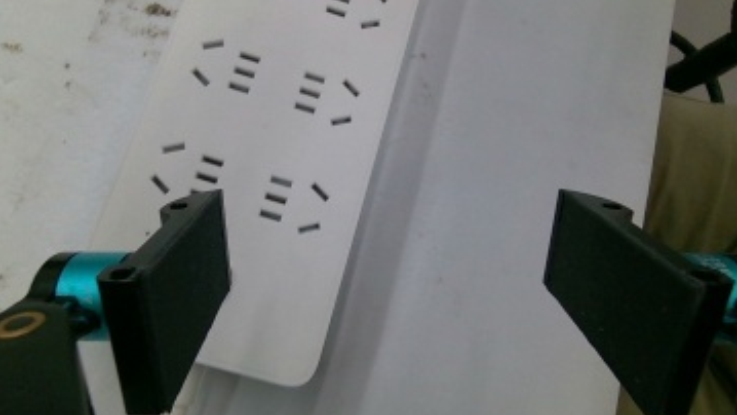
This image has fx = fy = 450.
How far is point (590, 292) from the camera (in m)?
0.092
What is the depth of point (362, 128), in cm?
16.7
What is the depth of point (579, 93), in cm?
21.4
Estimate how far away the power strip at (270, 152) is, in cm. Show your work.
Physical span ≈ 8.3 cm
Edge pixels: (143, 116), (369, 180)
Apparent span = √((369 - 143)² + (180 - 116)²) = 235 px
Distance from the camera = focal length · physical span / apparent span = 450 · 8.3 / 235 = 15.9 cm
